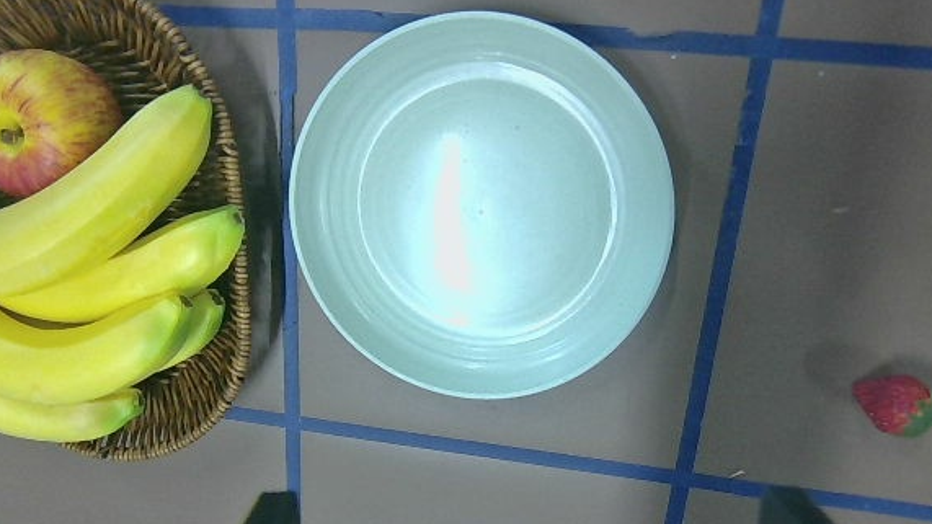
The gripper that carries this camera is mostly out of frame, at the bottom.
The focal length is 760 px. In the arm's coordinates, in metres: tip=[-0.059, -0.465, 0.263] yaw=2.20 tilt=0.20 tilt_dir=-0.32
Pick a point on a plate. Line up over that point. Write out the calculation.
Plate: at (480, 204)
Where the gripper would land: (583, 240)
Offset right in the image ≈ -0.054 m
Offset up in the image ≈ 0.018 m
Image right, in the arm's axes = (cos(yaw), sin(yaw)) = (cos(2.20), sin(2.20)) = (-0.589, 0.808)
Image up, in the arm's axes = (-sin(yaw), cos(yaw)) = (-0.808, -0.589)
Move = offset right × image right + offset up × image up = -0.054 × (-0.589, 0.808) + 0.018 × (-0.808, -0.589) = (0.017, -0.054) m
New position = tip + move = (-0.059, -0.465) + (0.017, -0.054) = (-0.042, -0.519) m
Distance to move = √(0.017² + (-0.054)²) = 0.057 m
Lined up before moving (within 0.02 m)? 0.057 ≥ 0.02, so no
